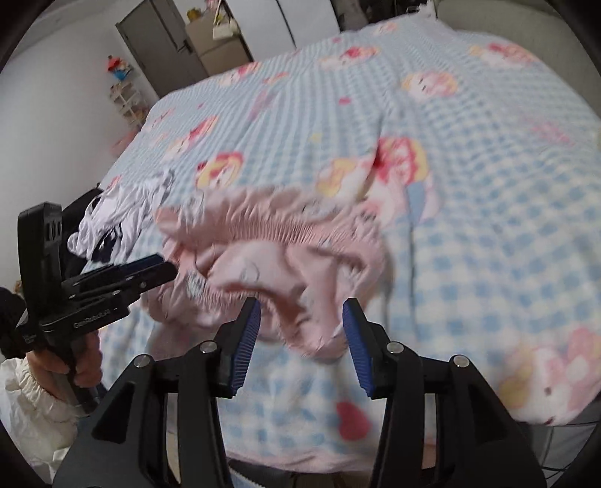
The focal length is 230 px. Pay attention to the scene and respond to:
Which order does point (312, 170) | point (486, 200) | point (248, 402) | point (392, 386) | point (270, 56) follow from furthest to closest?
1. point (270, 56)
2. point (312, 170)
3. point (486, 200)
4. point (248, 402)
5. point (392, 386)

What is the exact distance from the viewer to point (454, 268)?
0.526 ft

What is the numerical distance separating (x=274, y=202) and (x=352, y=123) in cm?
29.2

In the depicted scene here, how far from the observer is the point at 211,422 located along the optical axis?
4.3 cm

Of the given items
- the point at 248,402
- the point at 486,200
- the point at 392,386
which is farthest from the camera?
the point at 486,200

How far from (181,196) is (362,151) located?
33.1 centimetres

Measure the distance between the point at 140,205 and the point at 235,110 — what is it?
36.5 cm

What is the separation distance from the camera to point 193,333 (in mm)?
212

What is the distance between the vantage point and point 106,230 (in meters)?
0.40

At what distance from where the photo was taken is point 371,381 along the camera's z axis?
64 millimetres

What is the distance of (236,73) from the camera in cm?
89.7

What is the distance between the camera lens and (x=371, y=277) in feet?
0.53

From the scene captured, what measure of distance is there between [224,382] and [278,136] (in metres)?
0.45

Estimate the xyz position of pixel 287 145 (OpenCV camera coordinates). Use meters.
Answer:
(-0.022, -0.179, 0.389)

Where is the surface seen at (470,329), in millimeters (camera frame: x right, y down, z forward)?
(124, 62, 126)

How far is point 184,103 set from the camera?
0.95 meters

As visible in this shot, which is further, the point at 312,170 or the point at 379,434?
the point at 312,170

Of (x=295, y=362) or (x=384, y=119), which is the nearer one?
(x=295, y=362)

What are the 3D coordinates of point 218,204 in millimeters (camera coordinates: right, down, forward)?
(-68, -34, 183)

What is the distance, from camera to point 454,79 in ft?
0.99

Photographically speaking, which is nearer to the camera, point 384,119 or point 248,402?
point 248,402

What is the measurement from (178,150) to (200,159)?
0.22 m

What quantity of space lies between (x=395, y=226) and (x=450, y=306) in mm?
96
